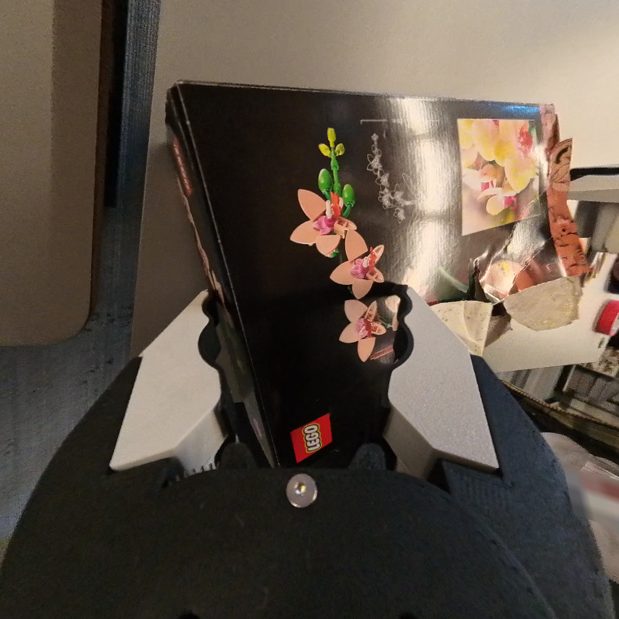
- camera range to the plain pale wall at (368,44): 17 cm
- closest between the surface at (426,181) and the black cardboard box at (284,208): the black cardboard box at (284,208)
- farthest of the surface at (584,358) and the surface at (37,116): the surface at (584,358)
